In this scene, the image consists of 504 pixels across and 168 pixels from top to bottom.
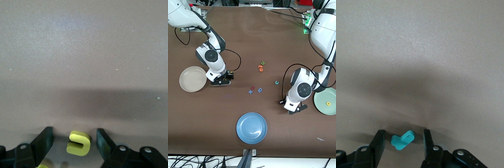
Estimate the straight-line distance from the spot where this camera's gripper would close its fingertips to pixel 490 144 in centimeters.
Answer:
10.6

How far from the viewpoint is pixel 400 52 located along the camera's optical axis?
14.0cm

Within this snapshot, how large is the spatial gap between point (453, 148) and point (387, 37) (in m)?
0.148

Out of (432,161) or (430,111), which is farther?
(430,111)

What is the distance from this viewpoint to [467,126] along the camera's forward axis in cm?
16.1

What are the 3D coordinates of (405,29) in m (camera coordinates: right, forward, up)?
(-0.014, 0.137, 0.055)

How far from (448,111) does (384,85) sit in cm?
7.7

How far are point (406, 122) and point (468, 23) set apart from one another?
0.124 meters

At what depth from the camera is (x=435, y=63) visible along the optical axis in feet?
0.478

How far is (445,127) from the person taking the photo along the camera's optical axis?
0.520ft

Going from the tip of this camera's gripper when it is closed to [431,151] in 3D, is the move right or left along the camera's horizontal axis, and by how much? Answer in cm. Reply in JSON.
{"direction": "right", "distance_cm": 2.9}

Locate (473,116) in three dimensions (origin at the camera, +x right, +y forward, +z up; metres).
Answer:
(0.061, 0.160, -0.038)

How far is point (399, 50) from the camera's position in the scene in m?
0.140

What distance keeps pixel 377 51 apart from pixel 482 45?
11.1cm

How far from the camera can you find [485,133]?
165 mm

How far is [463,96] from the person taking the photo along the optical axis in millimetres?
154

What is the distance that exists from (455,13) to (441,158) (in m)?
0.134

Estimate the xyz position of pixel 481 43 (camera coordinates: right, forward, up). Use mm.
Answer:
(65, 147, 43)

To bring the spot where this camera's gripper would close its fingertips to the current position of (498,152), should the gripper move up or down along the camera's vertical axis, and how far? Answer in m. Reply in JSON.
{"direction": "down", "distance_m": 0.021}

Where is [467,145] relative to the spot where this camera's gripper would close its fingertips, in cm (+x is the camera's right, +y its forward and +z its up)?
(7.7, 0.3, -1.0)

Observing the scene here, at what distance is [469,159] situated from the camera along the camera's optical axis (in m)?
0.101

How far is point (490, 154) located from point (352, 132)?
16.9cm

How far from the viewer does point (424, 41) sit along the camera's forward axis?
0.141m

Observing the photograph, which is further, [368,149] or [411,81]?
[411,81]

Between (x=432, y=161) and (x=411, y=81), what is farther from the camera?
(x=411, y=81)
